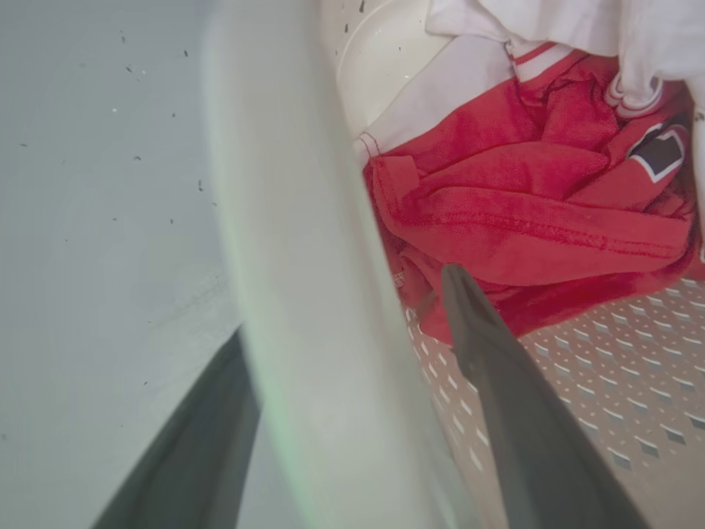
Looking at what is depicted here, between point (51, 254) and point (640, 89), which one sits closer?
point (640, 89)

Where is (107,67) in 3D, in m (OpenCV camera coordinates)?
(-0.131, -0.106, 0.195)

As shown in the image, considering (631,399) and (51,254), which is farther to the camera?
(51,254)

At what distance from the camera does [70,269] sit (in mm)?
225

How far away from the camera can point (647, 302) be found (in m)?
0.207

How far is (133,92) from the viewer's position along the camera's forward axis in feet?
0.653

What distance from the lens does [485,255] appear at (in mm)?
178

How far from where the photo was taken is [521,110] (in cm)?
18.4

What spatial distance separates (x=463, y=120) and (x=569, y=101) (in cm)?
5.5

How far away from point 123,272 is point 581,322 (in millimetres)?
280

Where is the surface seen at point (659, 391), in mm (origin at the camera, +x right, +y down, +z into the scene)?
(149, 62, 162)

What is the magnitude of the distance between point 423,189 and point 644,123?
0.114 m

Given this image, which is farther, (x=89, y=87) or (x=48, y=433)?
(x=48, y=433)

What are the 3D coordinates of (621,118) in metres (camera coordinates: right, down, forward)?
(0.137, -0.074, 0.168)

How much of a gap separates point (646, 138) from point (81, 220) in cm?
31.0

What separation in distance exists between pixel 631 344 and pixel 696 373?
31 mm

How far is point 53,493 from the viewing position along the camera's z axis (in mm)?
276

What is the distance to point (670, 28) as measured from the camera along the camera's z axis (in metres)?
0.139

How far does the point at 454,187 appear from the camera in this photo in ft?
0.591

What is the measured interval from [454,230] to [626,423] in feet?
0.391

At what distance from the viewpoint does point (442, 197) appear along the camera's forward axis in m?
0.182
